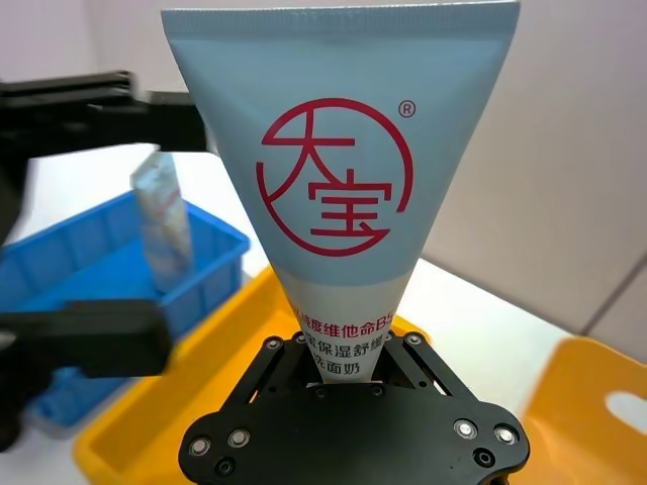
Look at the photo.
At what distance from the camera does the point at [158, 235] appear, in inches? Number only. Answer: 14.8
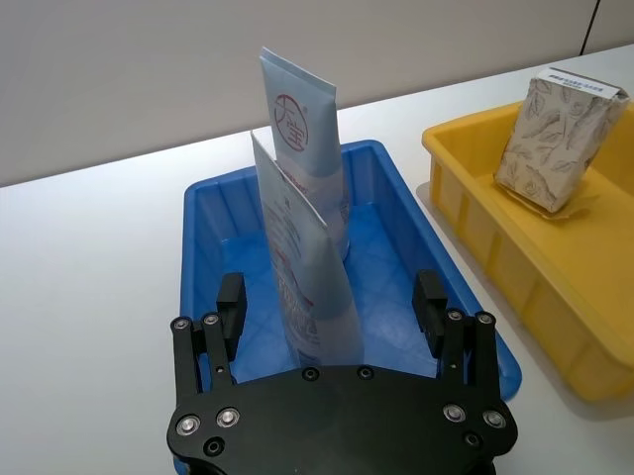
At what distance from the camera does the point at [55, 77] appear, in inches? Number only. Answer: 15.9
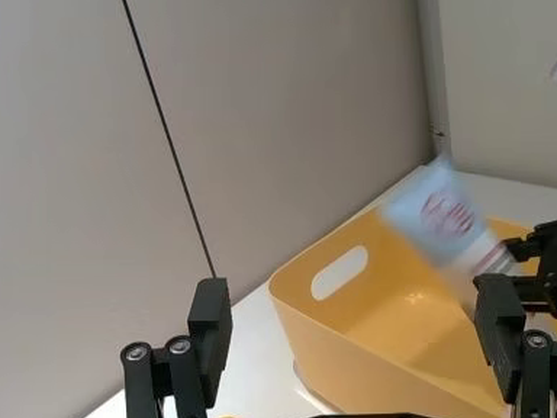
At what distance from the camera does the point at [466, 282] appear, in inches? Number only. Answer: 14.4
